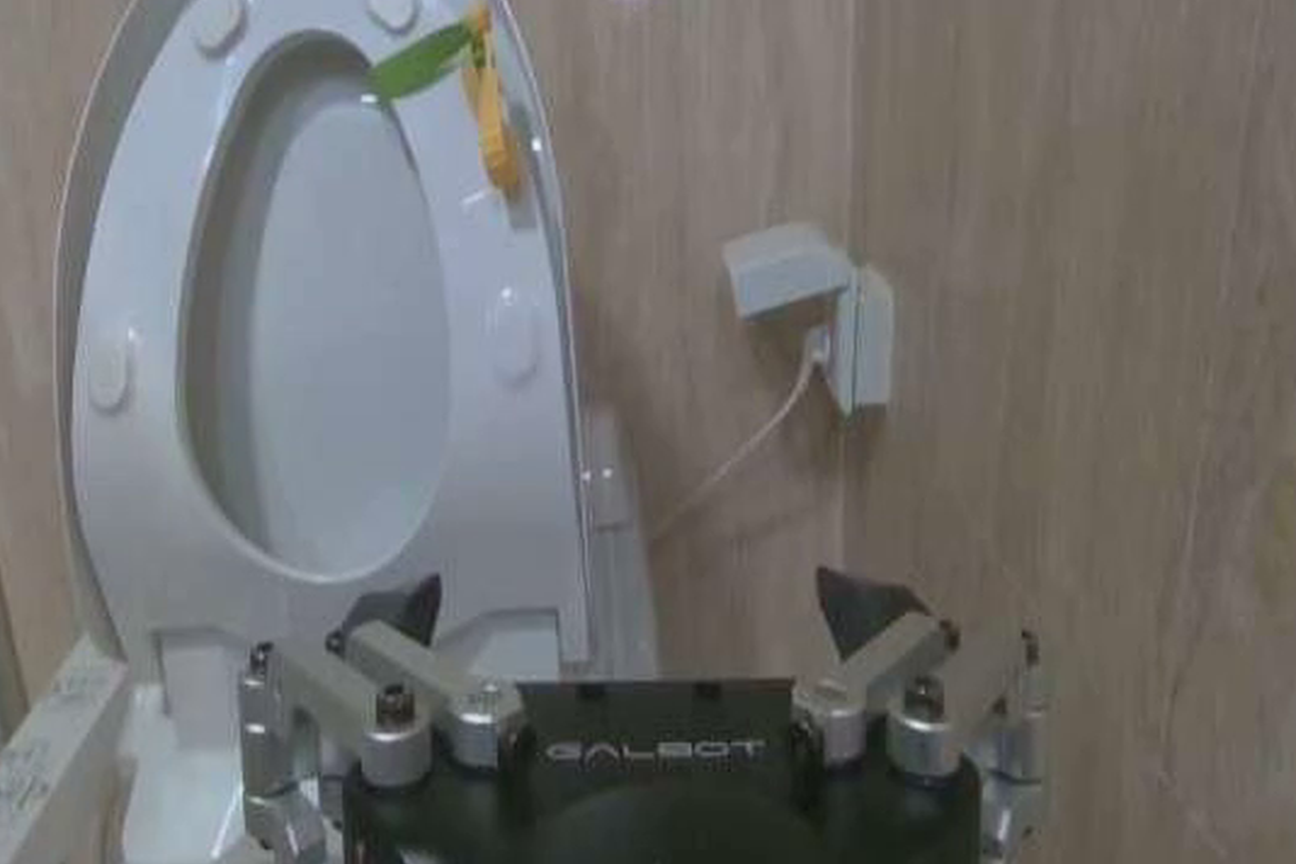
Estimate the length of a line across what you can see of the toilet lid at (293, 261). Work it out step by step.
Real span ≈ 36.7 cm
Edges: (60, 269), (565, 253)
Apparent span = sqrt((565 - 60)^2 + (269 - 253)^2) = 505 px
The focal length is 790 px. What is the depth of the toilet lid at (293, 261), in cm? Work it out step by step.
Depth = focal length * real span / apparent span = 790 * 36.7 / 505 = 57.4 cm
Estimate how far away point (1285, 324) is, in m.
0.32
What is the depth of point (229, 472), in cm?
59.9
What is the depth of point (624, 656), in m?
0.68
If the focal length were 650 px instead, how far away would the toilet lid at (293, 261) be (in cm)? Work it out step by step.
Depth = focal length * real span / apparent span = 650 * 36.7 / 505 = 47.2 cm
